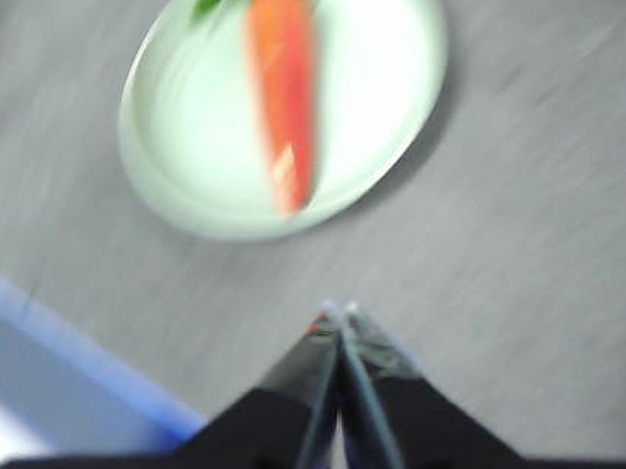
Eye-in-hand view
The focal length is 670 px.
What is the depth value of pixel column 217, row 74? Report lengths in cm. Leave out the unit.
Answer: 45.4
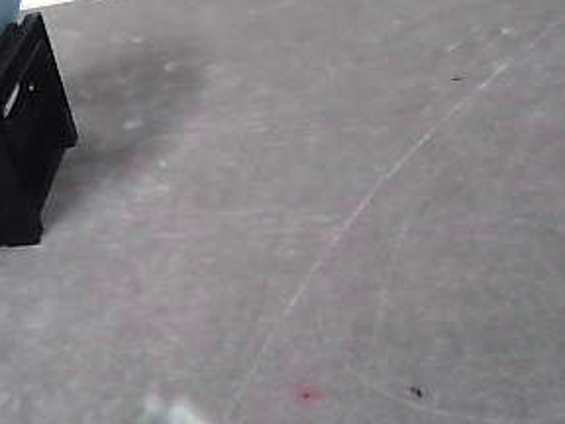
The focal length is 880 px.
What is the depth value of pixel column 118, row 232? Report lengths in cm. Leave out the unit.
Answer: 42.1
